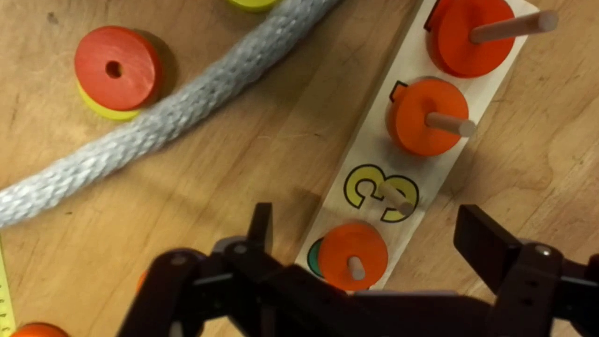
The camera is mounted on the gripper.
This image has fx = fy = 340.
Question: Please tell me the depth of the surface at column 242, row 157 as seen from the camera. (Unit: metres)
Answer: 0.186m

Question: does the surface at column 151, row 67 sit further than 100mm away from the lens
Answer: yes

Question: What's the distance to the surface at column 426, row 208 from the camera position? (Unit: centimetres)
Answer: 18.5cm

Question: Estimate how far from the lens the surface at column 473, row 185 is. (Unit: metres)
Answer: 0.196m

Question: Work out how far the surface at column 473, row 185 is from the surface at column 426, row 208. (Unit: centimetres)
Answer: 3.5cm

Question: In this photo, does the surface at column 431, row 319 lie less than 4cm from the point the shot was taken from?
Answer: no

